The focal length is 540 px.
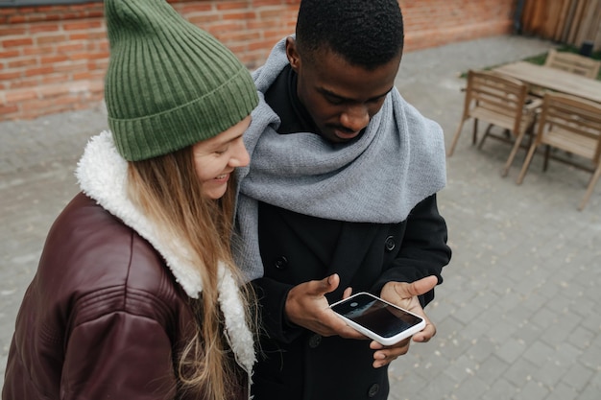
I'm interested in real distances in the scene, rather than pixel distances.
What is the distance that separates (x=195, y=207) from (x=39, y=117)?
18.8 feet

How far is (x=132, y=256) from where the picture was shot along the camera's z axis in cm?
114

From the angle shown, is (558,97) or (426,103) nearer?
(558,97)

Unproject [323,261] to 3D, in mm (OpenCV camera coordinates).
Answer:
(68, 184, 1627)

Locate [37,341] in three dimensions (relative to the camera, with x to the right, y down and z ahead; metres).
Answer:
(-0.58, 0.31, 1.19)

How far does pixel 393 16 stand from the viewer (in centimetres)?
132

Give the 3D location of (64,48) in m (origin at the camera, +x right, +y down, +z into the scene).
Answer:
(-2.67, -1.72, 6.16)

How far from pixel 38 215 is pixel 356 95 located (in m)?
4.17

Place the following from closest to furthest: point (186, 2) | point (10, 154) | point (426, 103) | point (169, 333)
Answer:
1. point (169, 333)
2. point (10, 154)
3. point (186, 2)
4. point (426, 103)

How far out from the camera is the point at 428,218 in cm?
176

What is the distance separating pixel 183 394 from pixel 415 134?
0.98m

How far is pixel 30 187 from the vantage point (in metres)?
5.11

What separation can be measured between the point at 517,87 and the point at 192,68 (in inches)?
221

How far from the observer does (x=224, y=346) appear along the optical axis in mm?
1572

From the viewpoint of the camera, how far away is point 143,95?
3.93ft

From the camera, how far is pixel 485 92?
650 centimetres

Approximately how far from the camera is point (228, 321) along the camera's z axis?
1.46 metres

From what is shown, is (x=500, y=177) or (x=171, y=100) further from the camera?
(x=500, y=177)

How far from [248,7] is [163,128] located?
6798 millimetres

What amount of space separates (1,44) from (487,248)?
534 centimetres

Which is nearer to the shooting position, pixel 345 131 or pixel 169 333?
pixel 169 333

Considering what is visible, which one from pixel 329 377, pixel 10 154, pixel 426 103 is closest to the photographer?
pixel 329 377

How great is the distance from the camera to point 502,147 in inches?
285
